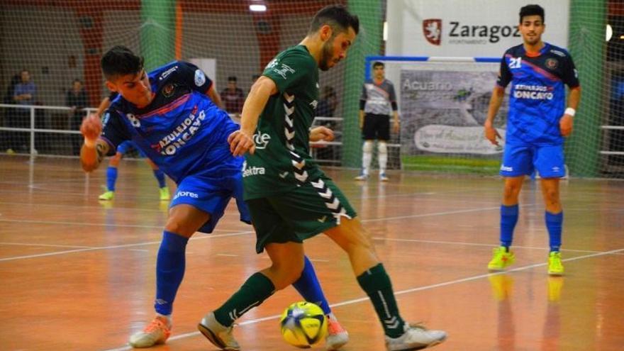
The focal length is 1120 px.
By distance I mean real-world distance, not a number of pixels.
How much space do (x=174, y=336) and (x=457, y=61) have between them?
700 inches

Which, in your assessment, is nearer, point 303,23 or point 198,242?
point 198,242

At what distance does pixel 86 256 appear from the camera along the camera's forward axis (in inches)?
387

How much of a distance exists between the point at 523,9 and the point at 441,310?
123 inches

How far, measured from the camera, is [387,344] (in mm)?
5664

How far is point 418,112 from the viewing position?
2427 cm

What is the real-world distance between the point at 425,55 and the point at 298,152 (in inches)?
759

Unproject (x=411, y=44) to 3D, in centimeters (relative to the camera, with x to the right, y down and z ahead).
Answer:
(223, -294, 2498)

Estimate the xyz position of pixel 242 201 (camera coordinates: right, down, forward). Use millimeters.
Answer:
(-402, 147, 6430)

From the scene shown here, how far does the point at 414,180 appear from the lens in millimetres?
21688

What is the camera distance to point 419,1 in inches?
977

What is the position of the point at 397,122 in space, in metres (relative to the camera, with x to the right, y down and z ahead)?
(1.65, -1.03, 21.58)

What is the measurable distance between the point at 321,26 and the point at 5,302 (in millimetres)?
3090

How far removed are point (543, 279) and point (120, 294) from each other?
3.41 meters

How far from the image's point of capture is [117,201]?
51.6ft

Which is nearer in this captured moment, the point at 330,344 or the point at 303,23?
the point at 330,344

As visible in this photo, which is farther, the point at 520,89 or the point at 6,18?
the point at 6,18

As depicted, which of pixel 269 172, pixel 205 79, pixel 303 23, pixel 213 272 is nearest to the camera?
pixel 269 172

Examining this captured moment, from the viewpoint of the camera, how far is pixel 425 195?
17891 mm

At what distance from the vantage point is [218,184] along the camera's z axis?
6.44 metres

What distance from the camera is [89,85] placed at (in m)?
32.2

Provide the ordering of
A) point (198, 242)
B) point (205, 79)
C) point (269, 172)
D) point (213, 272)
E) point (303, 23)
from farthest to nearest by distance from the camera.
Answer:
point (303, 23)
point (198, 242)
point (213, 272)
point (205, 79)
point (269, 172)

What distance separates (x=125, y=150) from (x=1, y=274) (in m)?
8.62
